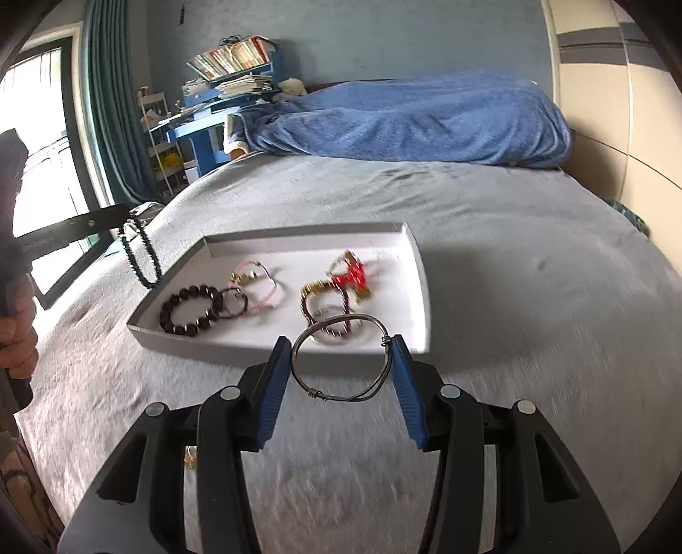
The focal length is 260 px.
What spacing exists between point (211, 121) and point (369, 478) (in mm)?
1725

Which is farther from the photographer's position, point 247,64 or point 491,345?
point 247,64

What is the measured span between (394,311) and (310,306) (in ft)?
0.27

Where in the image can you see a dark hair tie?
(233, 301)

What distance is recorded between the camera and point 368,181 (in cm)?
57.3

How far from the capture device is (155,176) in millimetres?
1657

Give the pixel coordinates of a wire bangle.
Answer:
(341, 358)

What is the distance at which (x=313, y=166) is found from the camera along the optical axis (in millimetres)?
768

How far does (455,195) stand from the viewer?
0.48 m

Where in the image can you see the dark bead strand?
[143, 255]

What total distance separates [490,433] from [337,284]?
22.7 cm

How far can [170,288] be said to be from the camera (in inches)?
11.29

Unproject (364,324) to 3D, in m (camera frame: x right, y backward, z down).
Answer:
(0.024, -0.234, 0.040)

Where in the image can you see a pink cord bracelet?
(260,286)

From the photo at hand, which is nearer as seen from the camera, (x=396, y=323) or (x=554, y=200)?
(x=396, y=323)

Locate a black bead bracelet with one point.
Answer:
(192, 309)

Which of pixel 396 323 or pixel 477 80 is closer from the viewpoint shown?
pixel 396 323

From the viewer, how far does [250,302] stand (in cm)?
27.7

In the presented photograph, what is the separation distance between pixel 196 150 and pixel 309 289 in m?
1.92

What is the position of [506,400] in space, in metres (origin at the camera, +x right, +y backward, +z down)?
(0.127, -0.153, 0.091)

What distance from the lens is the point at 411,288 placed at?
26.1cm

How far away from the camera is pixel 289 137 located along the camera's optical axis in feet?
3.00
